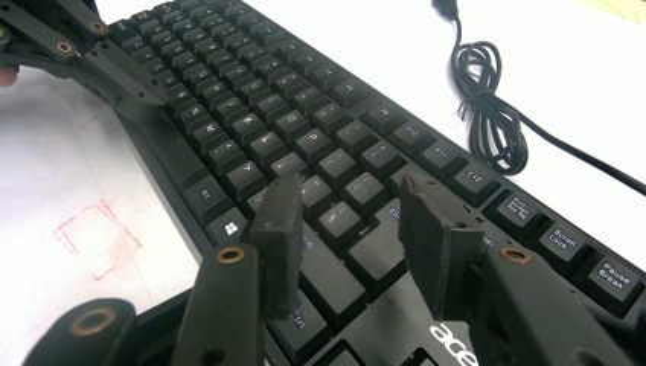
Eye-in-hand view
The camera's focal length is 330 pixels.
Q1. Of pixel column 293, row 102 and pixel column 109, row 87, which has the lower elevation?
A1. Pixel column 293, row 102

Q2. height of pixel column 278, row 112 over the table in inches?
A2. About 0.8 inches

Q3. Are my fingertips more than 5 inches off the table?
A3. No

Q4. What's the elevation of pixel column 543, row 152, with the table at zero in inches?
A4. About 0.0 inches

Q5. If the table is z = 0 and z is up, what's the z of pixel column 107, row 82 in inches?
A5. About 1.9 inches

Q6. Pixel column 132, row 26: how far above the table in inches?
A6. About 0.6 inches

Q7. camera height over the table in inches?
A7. About 5.7 inches

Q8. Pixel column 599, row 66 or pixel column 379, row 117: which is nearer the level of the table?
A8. Pixel column 599, row 66

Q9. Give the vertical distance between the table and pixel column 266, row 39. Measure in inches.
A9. About 0.9 inches

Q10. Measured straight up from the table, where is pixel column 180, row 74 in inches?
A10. About 0.7 inches

